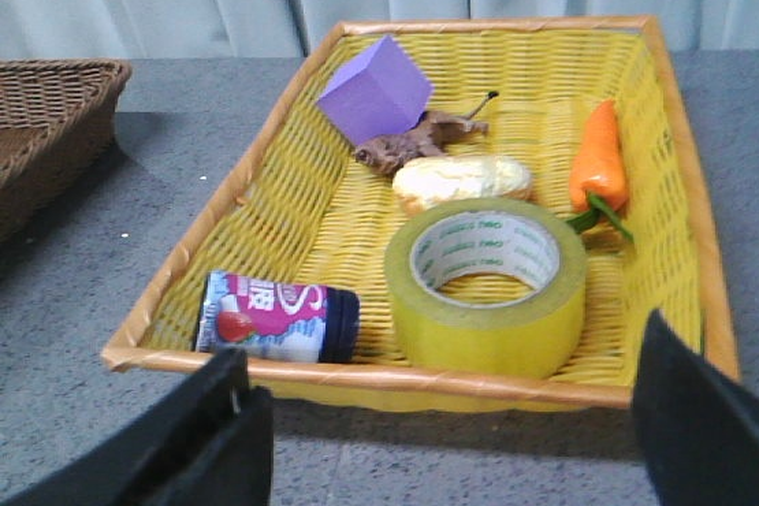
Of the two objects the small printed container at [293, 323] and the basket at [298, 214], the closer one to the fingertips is the small printed container.
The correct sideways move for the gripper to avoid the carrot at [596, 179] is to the left.
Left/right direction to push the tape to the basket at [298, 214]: left.
